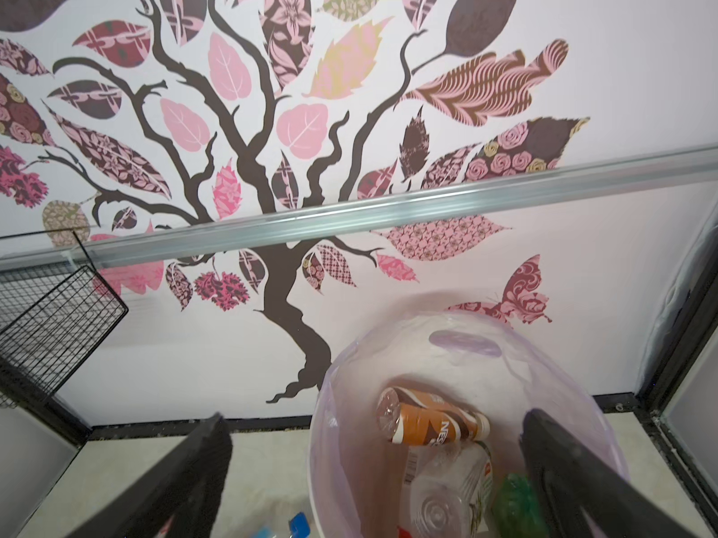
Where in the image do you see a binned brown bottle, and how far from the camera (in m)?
(432, 424), 0.355 m

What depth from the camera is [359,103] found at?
326mm

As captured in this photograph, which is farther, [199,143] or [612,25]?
[199,143]

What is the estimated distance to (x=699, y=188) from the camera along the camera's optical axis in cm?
34.9

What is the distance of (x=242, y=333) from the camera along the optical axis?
0.563 metres

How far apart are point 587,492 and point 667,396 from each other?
2.232ft

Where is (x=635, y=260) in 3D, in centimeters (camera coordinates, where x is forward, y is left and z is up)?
(41.9, -40.8, 1.2)

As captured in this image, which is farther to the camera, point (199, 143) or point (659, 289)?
point (659, 289)

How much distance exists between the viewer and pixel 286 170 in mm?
378

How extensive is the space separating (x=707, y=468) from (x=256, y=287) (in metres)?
0.776

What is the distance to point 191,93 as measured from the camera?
33.7 cm

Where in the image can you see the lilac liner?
[343,466]

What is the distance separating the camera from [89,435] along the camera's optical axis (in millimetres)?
731

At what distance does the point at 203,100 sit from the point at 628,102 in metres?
0.463

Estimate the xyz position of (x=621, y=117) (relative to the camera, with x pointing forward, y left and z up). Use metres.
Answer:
(0.309, -0.290, 0.156)

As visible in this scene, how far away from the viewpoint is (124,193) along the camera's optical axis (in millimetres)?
413

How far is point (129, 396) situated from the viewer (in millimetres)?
680

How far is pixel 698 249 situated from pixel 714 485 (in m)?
0.350

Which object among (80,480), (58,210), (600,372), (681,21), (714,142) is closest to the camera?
(681,21)
